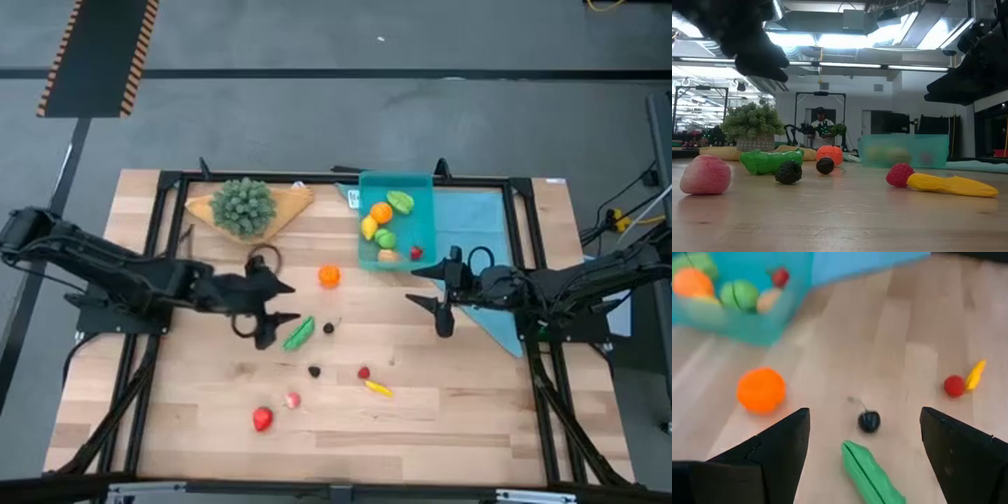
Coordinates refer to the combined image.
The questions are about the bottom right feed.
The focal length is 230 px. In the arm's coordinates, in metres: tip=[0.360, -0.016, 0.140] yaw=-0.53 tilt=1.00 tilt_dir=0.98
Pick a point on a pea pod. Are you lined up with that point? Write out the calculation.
Pea pod: pixel (872, 473)
Going straight down, the gripper lands at: (836, 485)
Gap right in the image ~ 0.031 m
Gap up in the image ~ 0.005 m
Image right, in the arm's axes = (cos(yaw), sin(yaw)) = (cos(-0.53), sin(-0.53)) = (0.863, -0.506)
Image up, in the arm's axes = (-sin(yaw), cos(yaw)) = (0.506, 0.863)
Move = gap right * image right + gap up * image up = 0.031 * (0.863, -0.506) + 0.005 * (0.506, 0.863) = (0.029, -0.011) m
New position = tip + move = (0.360, -0.016) + (0.029, -0.011) = (0.389, -0.027) m
Distance to move = sqrt(0.029**2 + (-0.011)**2) = 0.031 m
Lined up (within 0.02 m)? 0.031 >= 0.02, so no
